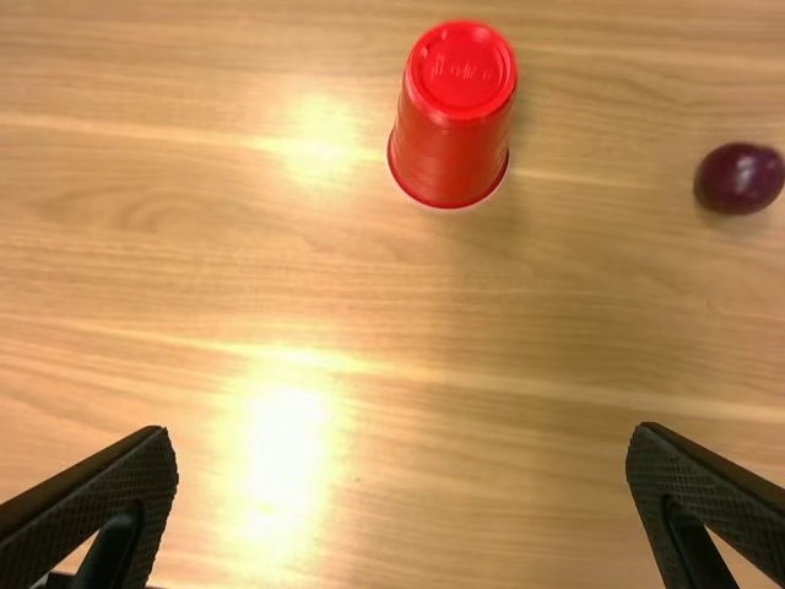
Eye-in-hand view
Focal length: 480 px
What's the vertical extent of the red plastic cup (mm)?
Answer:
111 mm
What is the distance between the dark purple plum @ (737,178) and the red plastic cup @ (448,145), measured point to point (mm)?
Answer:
207 mm
